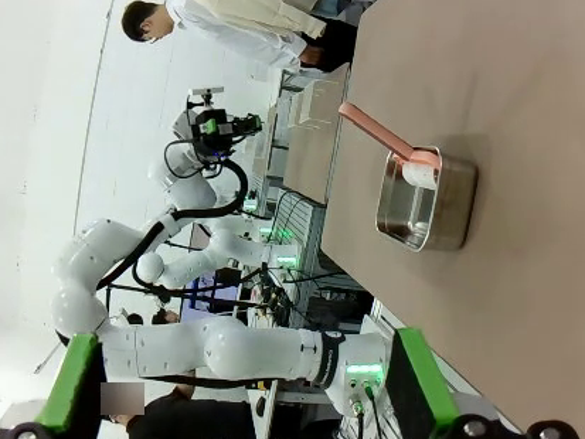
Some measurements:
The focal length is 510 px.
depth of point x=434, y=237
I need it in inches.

approximately 22.8 inches

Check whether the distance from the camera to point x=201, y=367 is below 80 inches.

yes

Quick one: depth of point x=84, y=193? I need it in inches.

approximately 171.4 inches

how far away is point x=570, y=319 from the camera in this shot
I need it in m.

approximately 0.394 metres

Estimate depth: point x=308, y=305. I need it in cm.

approximately 220.1 centimetres

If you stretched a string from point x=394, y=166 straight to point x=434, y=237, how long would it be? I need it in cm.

approximately 18.6 centimetres

